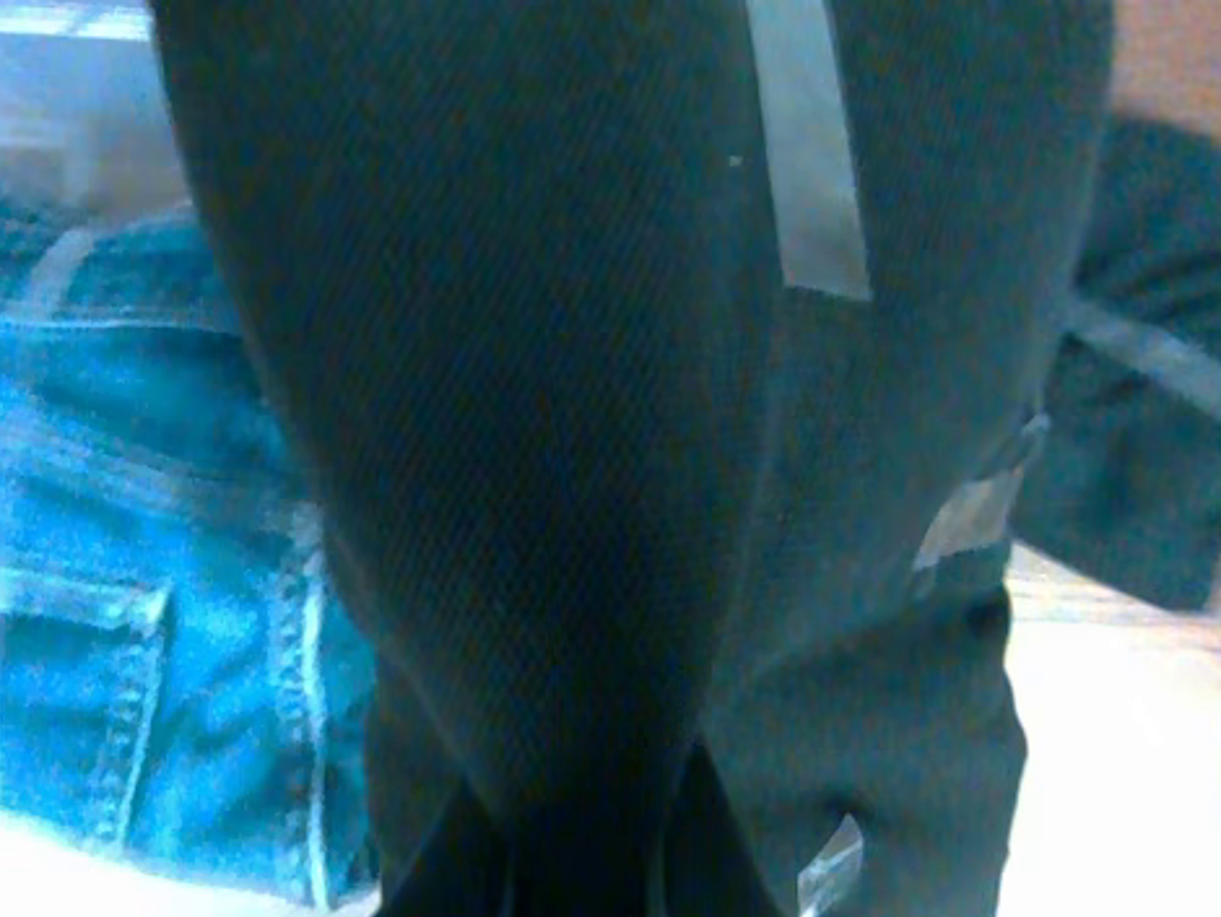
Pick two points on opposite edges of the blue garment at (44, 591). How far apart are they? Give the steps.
Actual size ≈ 18.3 cm
Edge pixels: (44, 209), (44, 822)
Size in the image = 822 - 209 = 613 px
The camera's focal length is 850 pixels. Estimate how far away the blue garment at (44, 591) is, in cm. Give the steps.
Distance from the camera = focal length · actual size / size in the image = 850 · 18.3 / 613 = 25.4 cm
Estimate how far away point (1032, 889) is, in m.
0.344
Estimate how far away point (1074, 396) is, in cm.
30.0
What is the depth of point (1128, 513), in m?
0.299
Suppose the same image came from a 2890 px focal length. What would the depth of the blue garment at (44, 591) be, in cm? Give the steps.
Distance from the camera = focal length · actual size / size in the image = 2890 · 18.3 / 613 = 86.3 cm
